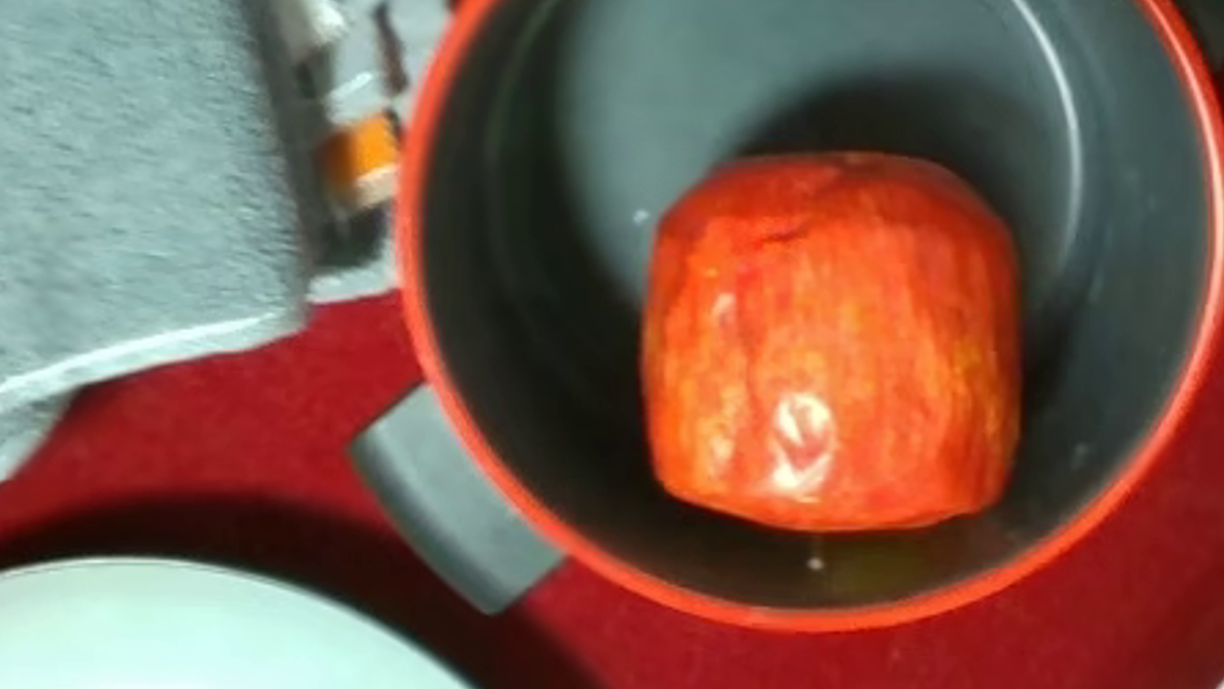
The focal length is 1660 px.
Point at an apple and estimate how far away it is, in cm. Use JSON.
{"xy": [835, 295], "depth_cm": 28.5}
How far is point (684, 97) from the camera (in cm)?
35.2
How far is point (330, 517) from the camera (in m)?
0.374
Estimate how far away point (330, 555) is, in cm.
37.6
